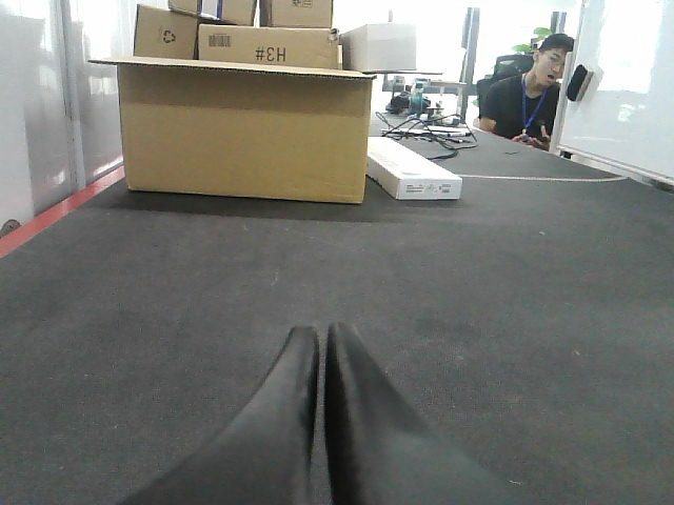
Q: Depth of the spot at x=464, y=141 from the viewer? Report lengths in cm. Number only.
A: 194.5
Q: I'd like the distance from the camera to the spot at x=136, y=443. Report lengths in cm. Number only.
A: 36.1
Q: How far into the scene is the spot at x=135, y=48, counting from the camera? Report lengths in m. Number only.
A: 0.948
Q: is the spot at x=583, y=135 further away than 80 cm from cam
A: Yes.
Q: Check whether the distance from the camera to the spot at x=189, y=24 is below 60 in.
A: Yes.
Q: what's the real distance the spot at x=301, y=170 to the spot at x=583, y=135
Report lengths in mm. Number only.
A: 1133
